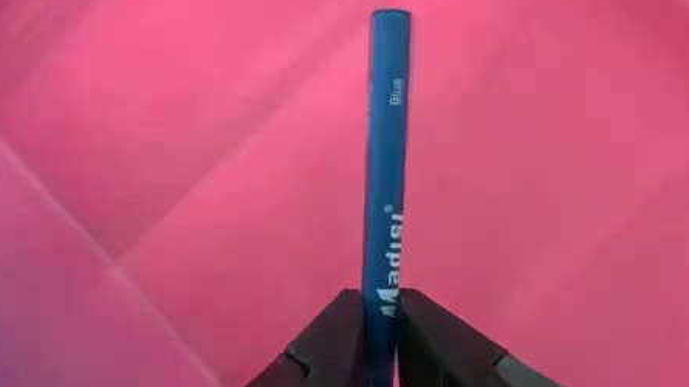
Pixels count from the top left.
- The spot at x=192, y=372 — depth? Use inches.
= 5.3
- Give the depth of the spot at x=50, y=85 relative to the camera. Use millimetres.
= 146
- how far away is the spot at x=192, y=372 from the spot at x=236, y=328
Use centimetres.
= 1.7
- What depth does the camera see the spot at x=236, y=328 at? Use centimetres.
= 13.6
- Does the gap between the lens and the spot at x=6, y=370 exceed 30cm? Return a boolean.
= False
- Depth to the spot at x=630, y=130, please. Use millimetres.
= 137
